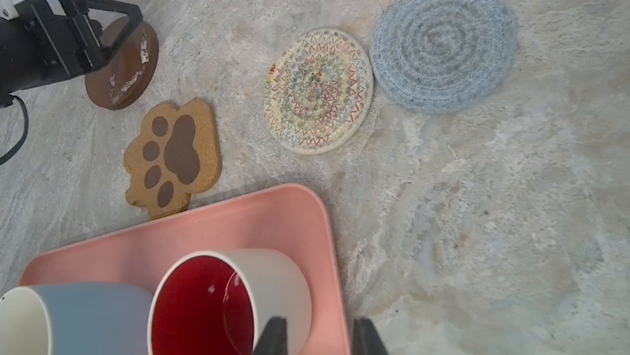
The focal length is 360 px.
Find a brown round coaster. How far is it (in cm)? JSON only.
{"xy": [118, 83], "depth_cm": 42.0}
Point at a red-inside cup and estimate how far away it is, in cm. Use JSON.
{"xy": [203, 314], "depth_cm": 27.1}
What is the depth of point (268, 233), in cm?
30.5
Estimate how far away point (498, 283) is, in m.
0.235
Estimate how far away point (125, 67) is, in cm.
41.8
